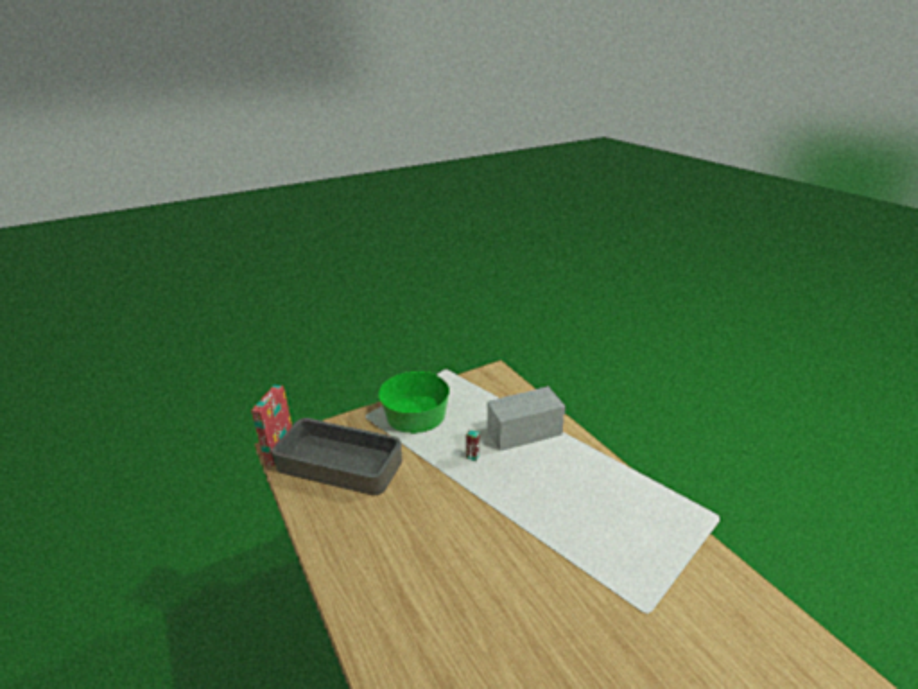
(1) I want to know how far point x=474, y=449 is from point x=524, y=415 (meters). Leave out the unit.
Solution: 0.107
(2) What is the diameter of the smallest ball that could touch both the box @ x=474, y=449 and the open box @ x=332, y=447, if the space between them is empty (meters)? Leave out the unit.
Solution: 0.112
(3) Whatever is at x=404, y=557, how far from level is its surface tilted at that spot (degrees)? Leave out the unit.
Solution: 0
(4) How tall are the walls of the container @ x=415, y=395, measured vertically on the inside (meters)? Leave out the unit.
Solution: 0.054
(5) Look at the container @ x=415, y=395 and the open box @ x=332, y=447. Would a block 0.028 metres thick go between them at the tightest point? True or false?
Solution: true
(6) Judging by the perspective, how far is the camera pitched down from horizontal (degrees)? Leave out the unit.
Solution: 31
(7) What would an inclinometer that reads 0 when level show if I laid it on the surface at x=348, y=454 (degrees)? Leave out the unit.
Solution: 1
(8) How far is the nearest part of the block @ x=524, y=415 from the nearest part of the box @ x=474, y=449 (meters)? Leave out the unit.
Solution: 0.039
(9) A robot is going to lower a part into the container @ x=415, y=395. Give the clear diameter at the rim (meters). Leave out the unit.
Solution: 0.134
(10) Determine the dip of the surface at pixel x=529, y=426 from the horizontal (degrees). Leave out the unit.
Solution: 89
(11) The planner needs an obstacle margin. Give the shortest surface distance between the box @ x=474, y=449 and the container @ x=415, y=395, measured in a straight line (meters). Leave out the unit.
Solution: 0.086
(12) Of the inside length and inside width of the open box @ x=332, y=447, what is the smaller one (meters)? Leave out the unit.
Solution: 0.092
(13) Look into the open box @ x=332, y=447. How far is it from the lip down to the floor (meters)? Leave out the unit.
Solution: 0.036
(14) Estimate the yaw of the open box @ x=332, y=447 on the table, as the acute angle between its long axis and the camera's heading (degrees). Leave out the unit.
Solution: 71
